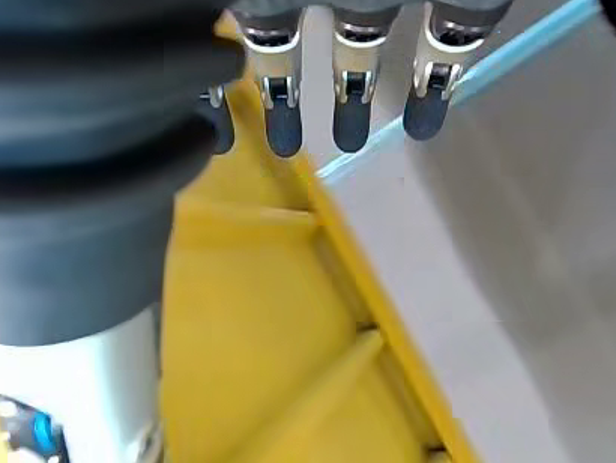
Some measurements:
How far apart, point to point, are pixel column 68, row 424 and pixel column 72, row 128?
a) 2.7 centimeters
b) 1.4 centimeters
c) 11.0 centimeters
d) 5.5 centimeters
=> d)
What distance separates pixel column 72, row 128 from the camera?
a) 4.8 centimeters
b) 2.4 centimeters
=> a)
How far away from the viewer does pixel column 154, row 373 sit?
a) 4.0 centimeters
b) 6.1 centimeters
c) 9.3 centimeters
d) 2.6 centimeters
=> c)
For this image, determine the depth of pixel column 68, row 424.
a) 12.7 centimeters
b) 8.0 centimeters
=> b)
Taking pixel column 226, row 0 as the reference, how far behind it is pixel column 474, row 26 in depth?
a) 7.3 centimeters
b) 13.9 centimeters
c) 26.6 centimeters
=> a)
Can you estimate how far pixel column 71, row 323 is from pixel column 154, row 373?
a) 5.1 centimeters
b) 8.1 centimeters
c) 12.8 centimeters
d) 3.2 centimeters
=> d)
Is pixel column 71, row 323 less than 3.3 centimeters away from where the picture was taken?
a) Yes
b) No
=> b)
